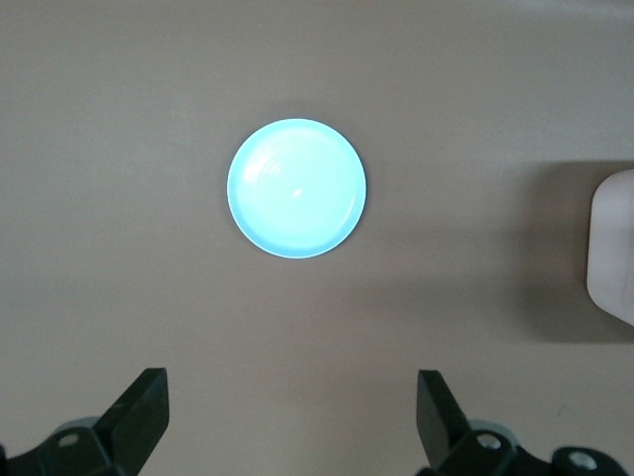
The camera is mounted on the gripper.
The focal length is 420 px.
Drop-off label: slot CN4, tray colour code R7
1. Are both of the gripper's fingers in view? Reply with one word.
Yes
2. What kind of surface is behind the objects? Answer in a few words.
A plain, smooth greyish surface
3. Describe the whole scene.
A round, pale blue disc with a shiny look sits on a plain greyish surface. A white object with rounded corners is partly in view at the right edge, with a shadow beside it. Two black gripper fingers reach in from the bottom corners.
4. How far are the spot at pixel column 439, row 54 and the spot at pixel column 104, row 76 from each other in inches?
17.9
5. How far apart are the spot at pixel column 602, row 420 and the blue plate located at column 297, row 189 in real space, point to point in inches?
22.0
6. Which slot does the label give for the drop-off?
The label gives slot CN4.
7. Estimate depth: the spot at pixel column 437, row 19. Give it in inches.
21.9
